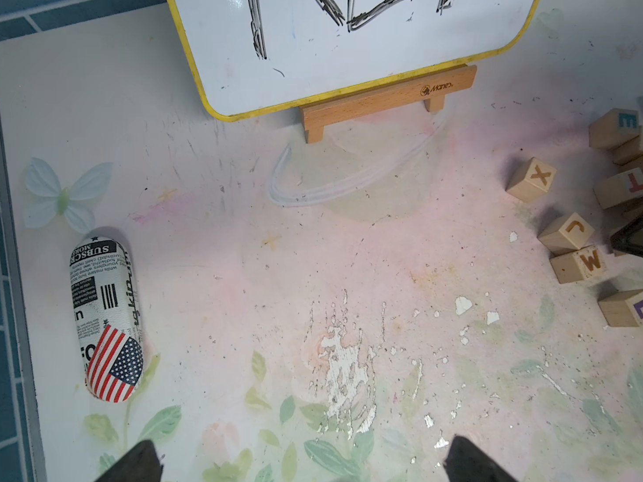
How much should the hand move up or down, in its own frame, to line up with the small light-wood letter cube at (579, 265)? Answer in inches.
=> Down 1.8 inches
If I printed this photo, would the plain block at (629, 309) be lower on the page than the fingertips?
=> No
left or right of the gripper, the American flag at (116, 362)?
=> Left
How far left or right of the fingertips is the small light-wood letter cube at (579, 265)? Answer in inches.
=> Right 11.5 inches
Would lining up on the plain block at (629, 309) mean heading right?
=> Yes
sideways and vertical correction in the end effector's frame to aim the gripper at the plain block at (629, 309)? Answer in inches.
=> Right 13.4 inches, down 3.2 inches
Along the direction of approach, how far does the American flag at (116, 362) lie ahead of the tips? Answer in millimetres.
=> Around 163 millimetres
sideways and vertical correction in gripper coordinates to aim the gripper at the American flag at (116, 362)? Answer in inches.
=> Left 7.2 inches, down 4.6 inches
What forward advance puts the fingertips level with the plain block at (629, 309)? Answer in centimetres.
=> Around 19.6 centimetres
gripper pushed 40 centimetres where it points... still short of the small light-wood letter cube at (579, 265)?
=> No
